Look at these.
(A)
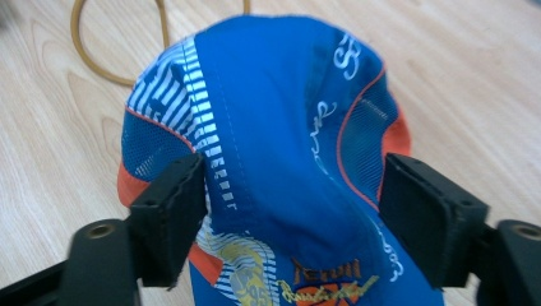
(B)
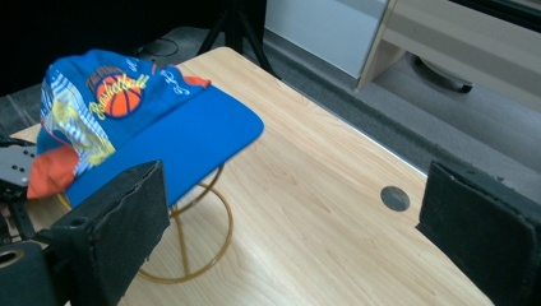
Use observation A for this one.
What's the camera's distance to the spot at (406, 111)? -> That's 21.6 cm.
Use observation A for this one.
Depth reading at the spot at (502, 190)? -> That's 19.6 cm.
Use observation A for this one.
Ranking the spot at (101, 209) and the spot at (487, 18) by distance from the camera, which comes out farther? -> The farther one is the spot at (487, 18).
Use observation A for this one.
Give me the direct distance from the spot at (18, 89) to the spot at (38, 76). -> Straight line: 1.9 cm.
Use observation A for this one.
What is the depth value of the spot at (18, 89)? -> 22.6 cm or so.
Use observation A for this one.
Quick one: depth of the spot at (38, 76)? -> Roughly 23.0 cm.
